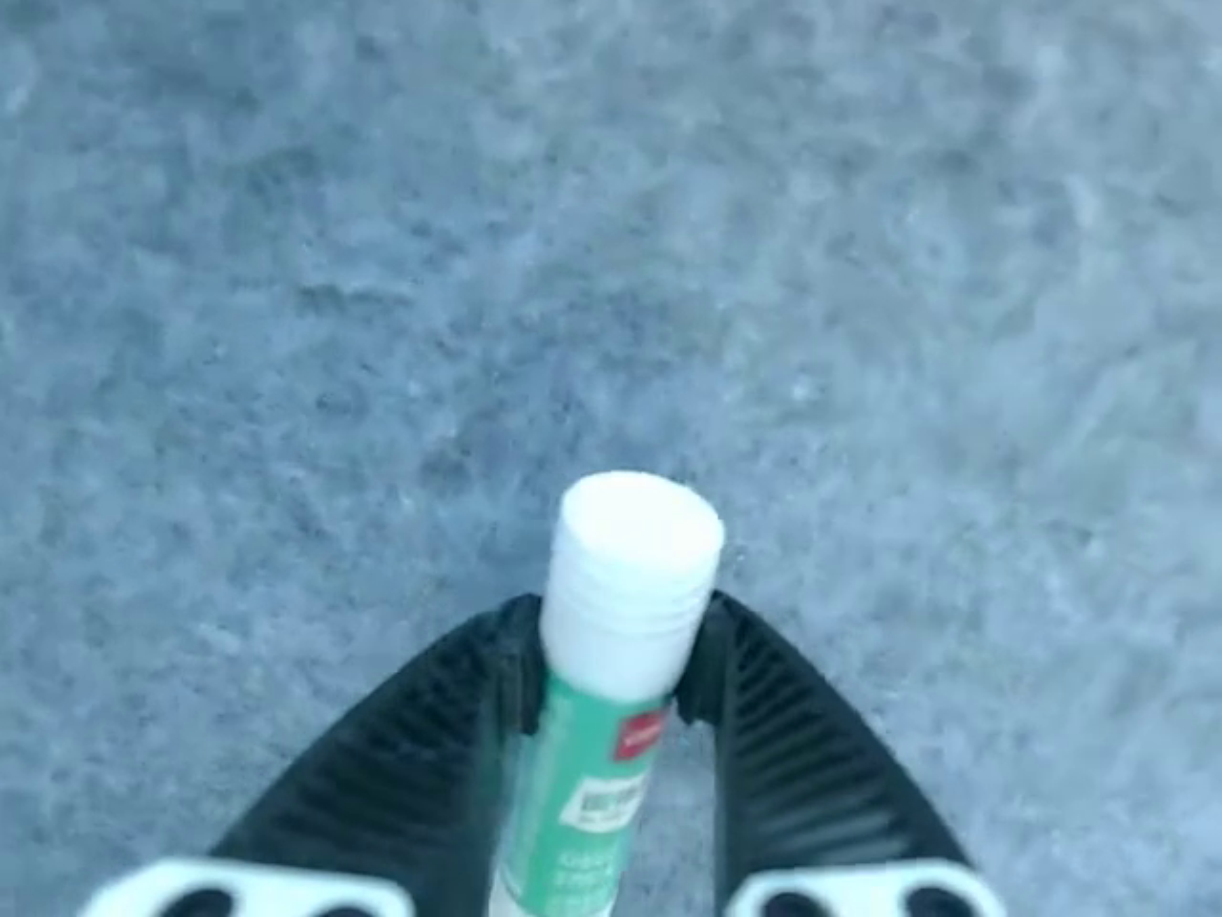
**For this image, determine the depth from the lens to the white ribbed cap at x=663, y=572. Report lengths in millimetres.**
108 millimetres

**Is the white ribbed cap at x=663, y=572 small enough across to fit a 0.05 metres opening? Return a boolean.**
True

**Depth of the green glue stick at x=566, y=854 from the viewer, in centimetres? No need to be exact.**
12 centimetres

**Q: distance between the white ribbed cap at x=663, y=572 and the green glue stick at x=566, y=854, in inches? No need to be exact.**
2 inches

